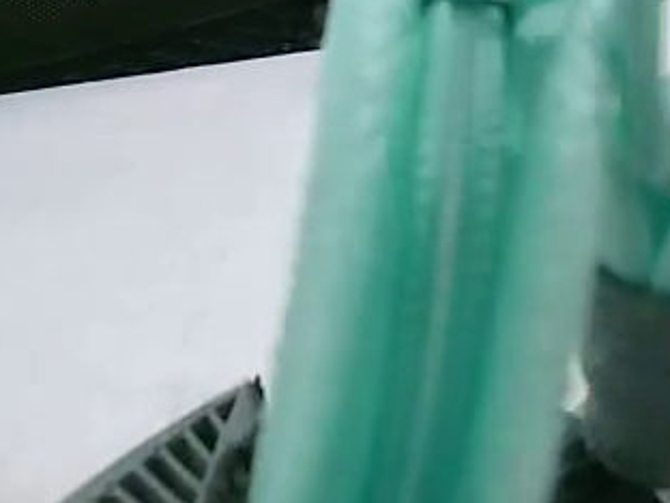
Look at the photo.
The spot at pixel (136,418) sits 12.3 in from the camera.
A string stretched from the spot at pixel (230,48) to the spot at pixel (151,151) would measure 12.8 in.
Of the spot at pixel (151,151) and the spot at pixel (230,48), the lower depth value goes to the spot at pixel (151,151).
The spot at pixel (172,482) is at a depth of 4.5 in.
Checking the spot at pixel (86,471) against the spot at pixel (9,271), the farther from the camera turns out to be the spot at pixel (9,271).
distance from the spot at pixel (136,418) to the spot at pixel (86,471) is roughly 1.0 in
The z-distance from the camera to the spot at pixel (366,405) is 3.3 in.
